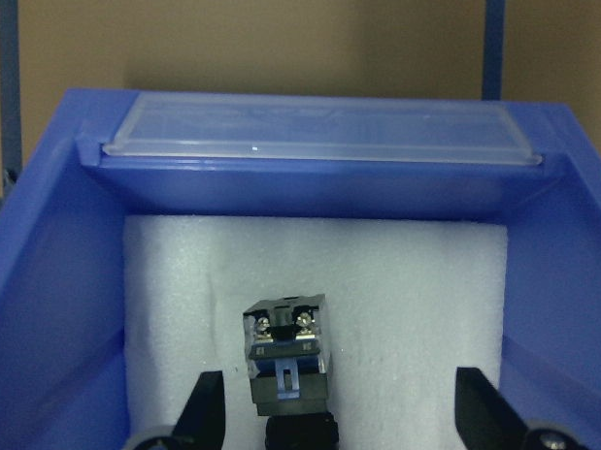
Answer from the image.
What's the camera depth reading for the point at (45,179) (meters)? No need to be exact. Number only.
0.15
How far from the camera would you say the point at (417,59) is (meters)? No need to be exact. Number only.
0.23
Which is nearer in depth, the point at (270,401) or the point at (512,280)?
point at (270,401)
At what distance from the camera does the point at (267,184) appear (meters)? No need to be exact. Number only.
0.17
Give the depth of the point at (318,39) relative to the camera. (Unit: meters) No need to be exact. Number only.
0.22
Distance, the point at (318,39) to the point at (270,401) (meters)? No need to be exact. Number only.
0.17
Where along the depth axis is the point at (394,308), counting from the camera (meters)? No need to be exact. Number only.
0.20
